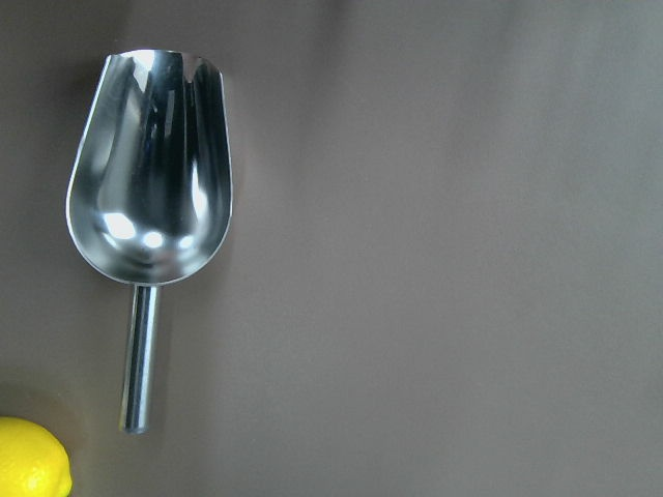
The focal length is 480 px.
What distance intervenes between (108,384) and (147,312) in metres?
0.098

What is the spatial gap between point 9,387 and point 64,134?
0.191 meters

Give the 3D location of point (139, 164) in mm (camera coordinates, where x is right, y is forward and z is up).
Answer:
(-121, 298, 52)

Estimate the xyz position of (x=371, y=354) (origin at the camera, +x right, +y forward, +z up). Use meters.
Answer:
(0.029, 0.360, -0.081)

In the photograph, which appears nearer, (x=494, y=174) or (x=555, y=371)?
(x=494, y=174)

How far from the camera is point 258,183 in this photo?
1.082 ft

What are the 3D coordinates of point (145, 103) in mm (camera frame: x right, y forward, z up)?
(-116, 298, 90)

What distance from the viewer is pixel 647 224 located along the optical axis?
0.350m

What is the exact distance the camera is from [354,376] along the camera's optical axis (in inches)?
14.27

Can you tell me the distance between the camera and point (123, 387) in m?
0.301

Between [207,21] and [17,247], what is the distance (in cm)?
20.2

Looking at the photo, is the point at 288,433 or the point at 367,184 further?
the point at 288,433

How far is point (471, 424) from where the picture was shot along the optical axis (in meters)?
0.376

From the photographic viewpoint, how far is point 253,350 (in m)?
0.354

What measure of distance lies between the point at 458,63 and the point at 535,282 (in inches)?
6.55

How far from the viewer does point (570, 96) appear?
32.9cm

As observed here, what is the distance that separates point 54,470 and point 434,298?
29.2 cm

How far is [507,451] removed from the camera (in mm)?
382

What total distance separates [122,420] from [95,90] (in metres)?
0.204

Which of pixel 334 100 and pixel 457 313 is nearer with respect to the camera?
pixel 334 100

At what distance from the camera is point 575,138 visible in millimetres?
335
